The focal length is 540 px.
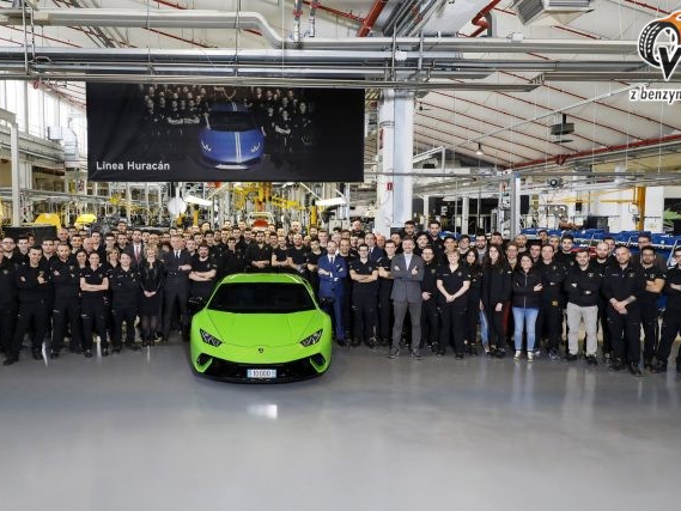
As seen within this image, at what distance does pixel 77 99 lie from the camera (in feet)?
90.4

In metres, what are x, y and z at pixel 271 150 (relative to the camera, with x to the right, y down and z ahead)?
(-1.07, -1.61, 8.24)

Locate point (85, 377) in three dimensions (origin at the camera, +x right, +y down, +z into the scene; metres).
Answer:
(-2.70, 1.30, 5.54)

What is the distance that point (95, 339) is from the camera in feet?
23.7

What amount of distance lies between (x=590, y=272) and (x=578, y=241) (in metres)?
8.41

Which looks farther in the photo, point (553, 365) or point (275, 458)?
point (553, 365)

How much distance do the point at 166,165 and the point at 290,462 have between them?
552 cm

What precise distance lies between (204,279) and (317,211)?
14.0 meters

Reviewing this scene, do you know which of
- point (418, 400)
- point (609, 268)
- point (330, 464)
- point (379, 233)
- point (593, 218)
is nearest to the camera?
point (330, 464)

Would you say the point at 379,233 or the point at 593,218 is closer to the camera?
the point at 379,233

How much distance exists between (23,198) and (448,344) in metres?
12.8

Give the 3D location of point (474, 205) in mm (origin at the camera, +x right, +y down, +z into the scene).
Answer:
(7915, -2997, 33203)

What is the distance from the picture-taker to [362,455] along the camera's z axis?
400cm

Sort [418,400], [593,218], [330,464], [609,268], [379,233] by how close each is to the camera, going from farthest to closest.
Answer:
[593,218]
[379,233]
[609,268]
[418,400]
[330,464]

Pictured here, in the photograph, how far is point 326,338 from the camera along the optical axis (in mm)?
5567

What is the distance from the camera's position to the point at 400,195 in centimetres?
936

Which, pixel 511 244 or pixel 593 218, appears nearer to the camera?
pixel 511 244

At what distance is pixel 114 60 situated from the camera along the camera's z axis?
688 cm

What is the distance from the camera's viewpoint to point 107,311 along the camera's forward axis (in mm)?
6735

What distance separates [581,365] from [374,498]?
13.6ft

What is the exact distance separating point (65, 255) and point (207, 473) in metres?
3.83

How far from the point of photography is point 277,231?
8809 millimetres

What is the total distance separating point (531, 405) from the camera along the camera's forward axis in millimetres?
5219
